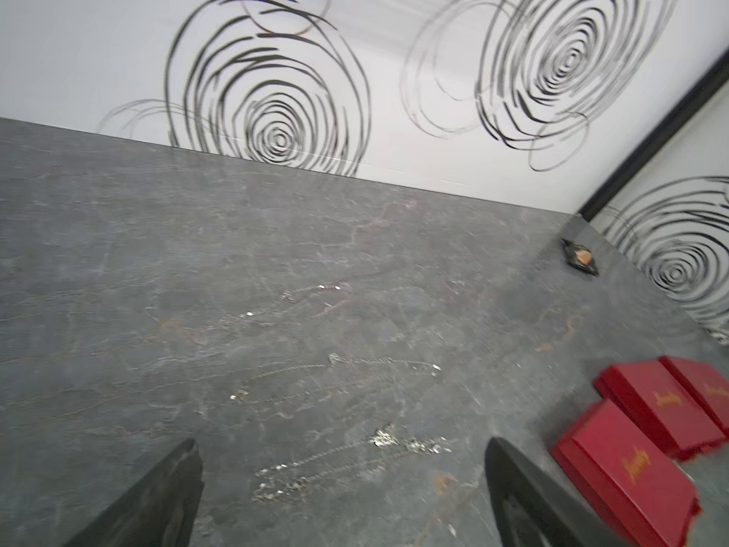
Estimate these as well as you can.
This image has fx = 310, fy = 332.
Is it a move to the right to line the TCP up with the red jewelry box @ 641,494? Yes.
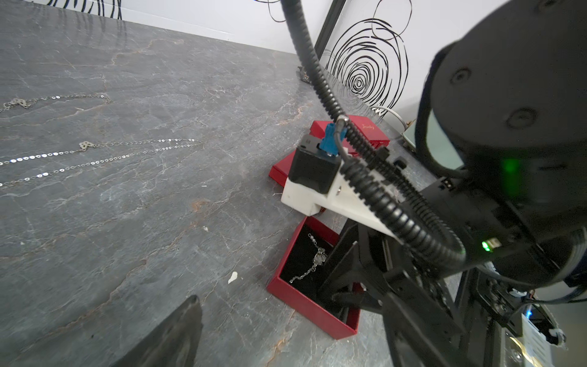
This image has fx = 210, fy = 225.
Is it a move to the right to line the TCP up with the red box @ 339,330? Yes.
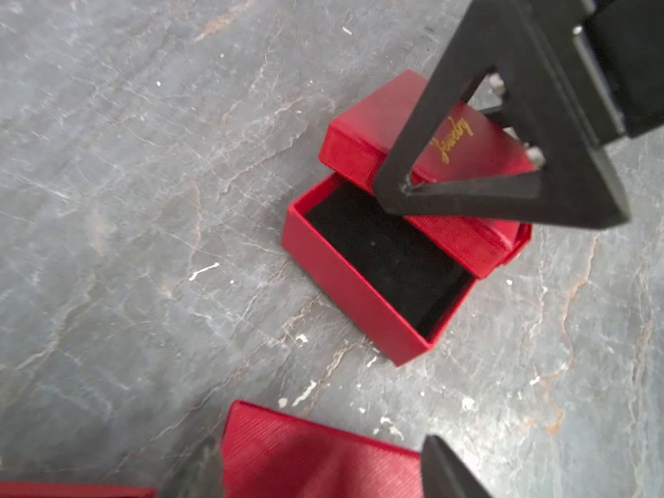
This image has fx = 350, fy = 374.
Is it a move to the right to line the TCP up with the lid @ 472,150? Yes.
